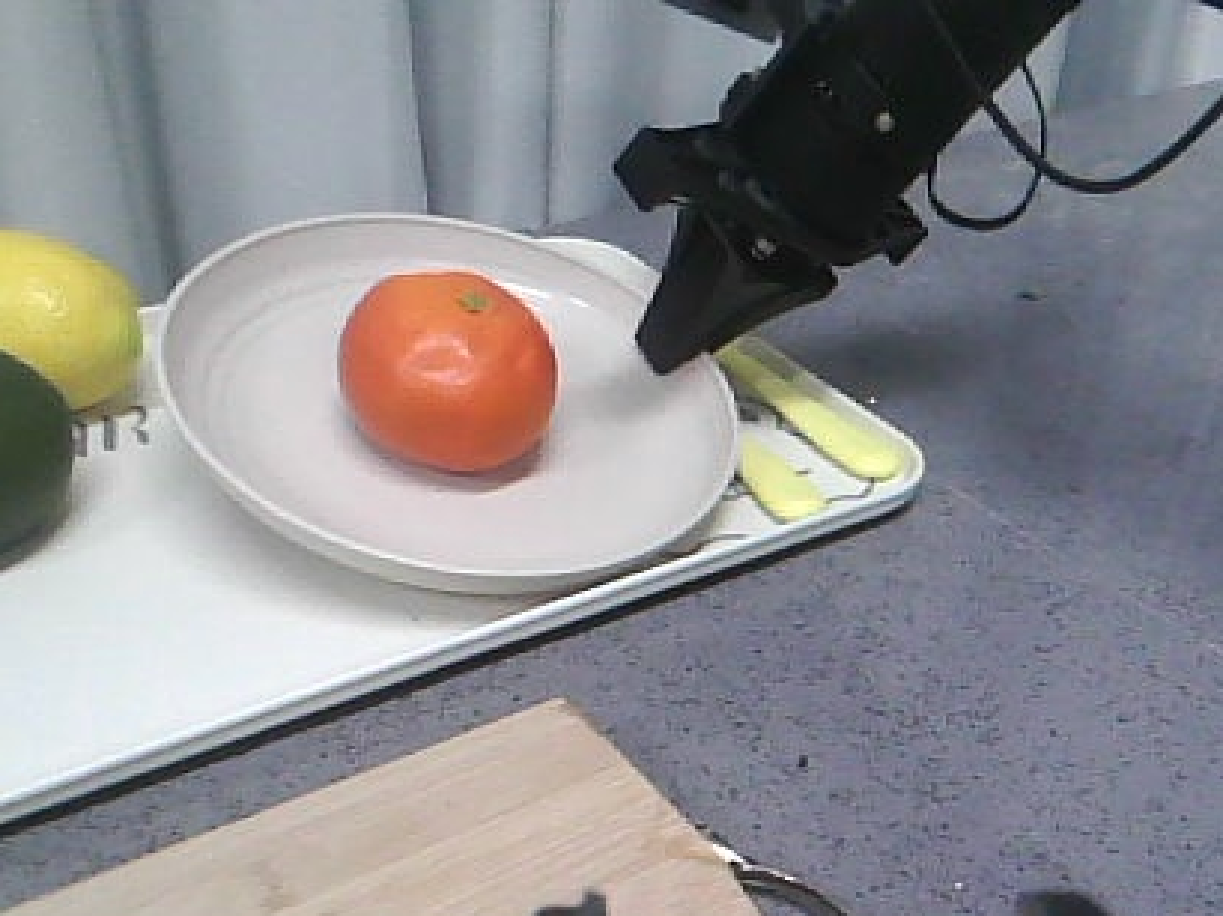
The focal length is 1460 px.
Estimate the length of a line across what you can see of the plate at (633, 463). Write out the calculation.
Physical span ≈ 19.3 cm
Opposite edges: (162, 333), (729, 475)
Span in the image = √((729 − 162)² + (475 − 333)²) = 585 px
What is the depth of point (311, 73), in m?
0.640
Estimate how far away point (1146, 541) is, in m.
0.554
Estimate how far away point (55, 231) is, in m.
0.609
